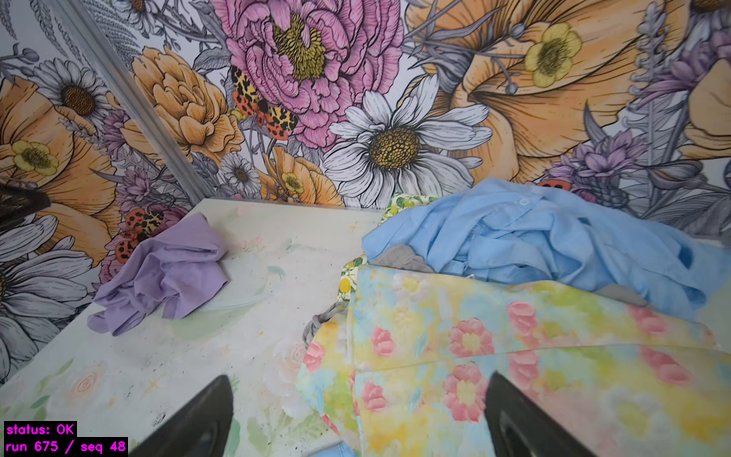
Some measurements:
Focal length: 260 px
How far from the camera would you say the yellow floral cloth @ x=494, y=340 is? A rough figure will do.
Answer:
About 266mm.
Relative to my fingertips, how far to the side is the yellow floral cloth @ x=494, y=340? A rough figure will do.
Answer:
Right 144mm.
